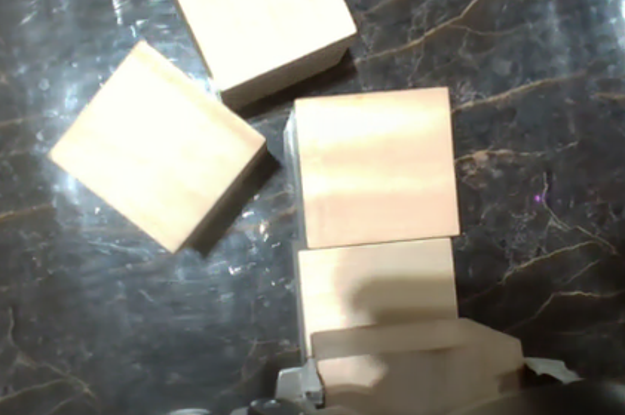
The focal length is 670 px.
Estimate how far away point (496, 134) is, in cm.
32.1
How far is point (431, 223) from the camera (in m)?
0.261
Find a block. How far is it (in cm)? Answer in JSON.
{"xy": [159, 150], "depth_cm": 25.5}
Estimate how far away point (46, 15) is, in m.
0.308
